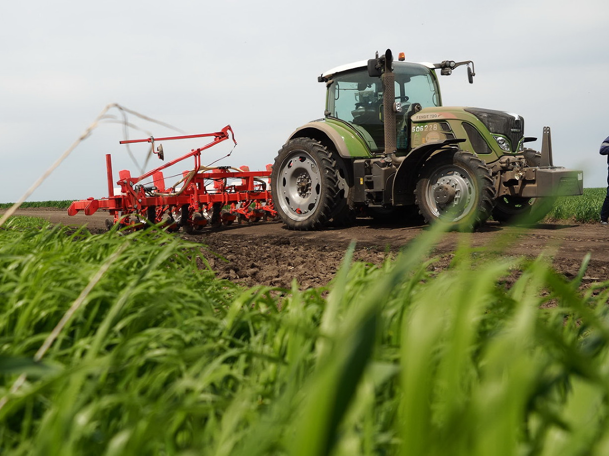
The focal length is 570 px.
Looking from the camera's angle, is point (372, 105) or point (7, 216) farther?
point (372, 105)

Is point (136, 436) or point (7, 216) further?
point (7, 216)

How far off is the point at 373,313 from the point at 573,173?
6040 millimetres

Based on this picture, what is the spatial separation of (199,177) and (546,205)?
29.3 feet

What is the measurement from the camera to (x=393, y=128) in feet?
27.4

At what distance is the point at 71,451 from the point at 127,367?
38 cm

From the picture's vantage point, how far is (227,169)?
10091mm

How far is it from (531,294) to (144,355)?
32.7 inches

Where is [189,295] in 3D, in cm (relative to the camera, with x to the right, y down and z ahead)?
(-42, 25, 205)

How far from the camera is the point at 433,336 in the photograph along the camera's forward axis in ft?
1.79

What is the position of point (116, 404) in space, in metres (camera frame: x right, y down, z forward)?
(-0.41, 0.38, 1.21)

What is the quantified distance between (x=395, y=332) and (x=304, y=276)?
10.8ft

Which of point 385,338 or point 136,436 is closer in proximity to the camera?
point 136,436

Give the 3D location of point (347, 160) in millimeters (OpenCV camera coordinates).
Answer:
(658, -1039, 8825)

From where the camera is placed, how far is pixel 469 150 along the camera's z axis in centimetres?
811

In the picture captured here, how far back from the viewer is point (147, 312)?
1634 mm

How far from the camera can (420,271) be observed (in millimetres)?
1460

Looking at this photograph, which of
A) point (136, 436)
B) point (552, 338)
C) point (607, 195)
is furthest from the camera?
point (607, 195)

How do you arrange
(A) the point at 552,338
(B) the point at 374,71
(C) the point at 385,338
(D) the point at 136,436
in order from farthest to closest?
(B) the point at 374,71
(C) the point at 385,338
(D) the point at 136,436
(A) the point at 552,338

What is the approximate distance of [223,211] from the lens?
10596 millimetres

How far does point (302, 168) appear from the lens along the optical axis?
937 cm

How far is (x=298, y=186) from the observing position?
9.44m

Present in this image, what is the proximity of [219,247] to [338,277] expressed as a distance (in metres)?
6.37
